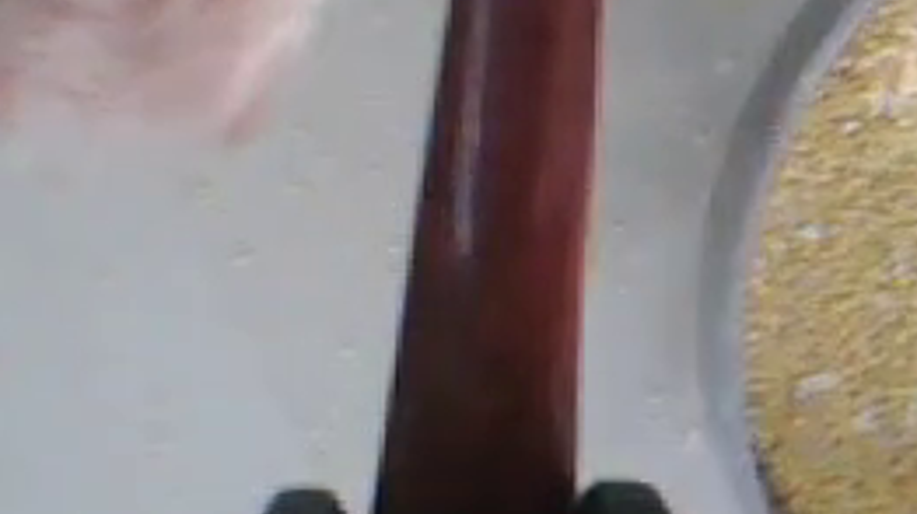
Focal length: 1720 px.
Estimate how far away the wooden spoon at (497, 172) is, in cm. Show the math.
Real size ≈ 1.1 cm
Edge pixels: (429, 166), (589, 182)
Apparent size = √((589 − 429)² + (182 − 166)²) = 161 px
Depth = focal length × real size ÷ apparent size = 1720 × 1.1 ÷ 161 = 11.8 cm
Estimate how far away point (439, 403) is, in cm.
11.2
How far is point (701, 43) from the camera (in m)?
0.268
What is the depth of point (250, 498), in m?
0.278
